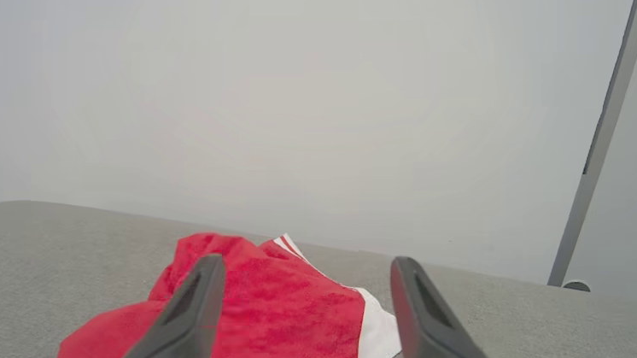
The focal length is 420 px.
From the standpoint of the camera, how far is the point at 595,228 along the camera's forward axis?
0.687 m

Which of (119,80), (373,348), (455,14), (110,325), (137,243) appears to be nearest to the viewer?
(110,325)

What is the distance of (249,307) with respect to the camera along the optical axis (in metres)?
0.269

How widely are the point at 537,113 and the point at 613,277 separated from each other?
1.074 ft

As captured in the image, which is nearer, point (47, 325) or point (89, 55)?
point (47, 325)

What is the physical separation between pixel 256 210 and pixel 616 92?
0.597 meters

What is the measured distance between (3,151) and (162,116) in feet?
1.501

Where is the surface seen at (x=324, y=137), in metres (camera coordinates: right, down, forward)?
(0.011, -0.069, 0.717)

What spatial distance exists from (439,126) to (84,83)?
669 mm

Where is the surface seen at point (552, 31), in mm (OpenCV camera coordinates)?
(311, -196, 590)

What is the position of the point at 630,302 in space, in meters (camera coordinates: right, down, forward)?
(0.345, 0.135, 0.454)

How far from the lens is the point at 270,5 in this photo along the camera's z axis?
2.261ft

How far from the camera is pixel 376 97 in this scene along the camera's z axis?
677mm

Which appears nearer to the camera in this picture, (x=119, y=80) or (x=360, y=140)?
(x=360, y=140)

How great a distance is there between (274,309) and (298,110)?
494mm

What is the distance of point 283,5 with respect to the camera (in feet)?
2.240

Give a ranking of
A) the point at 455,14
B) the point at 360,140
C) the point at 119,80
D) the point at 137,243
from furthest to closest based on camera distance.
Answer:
1. the point at 119,80
2. the point at 360,140
3. the point at 455,14
4. the point at 137,243

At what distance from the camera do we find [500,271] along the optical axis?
0.690 meters

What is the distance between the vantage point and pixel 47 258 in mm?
447

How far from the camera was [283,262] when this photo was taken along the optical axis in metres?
0.300

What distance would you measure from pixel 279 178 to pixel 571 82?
46.4cm

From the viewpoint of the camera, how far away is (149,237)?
1.708 ft

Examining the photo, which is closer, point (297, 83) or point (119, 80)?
point (297, 83)
